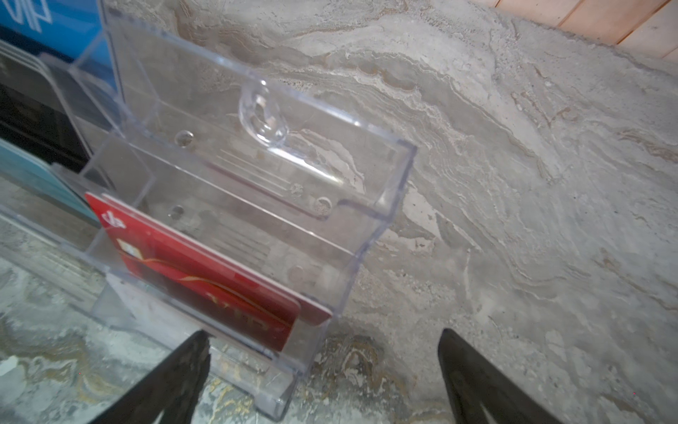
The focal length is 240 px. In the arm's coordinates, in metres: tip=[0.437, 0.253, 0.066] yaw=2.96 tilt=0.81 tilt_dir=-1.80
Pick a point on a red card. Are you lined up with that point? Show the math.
Red card: pixel (152, 246)
Going straight down, the gripper lands at: (317, 328)
Error right in the image: about -0.063 m
Error up in the image: about 0.034 m
Image right, in the arm's axes = (cos(yaw), sin(yaw)) = (cos(2.96), sin(2.96)) = (-0.984, 0.181)
Image up, in the arm's axes = (-sin(yaw), cos(yaw)) = (-0.181, -0.984)
Move = error right * image right + error up * image up = -0.063 * (-0.984, 0.181) + 0.034 * (-0.181, -0.984) = (0.056, -0.045) m
Target = tip + move = (0.437, 0.253) + (0.056, -0.045) = (0.493, 0.208) m
Distance to move = sqrt(0.056^2 + (-0.045)^2) = 0.072 m
Lined up (within 0.02 m)? 0.072 >= 0.02, so no
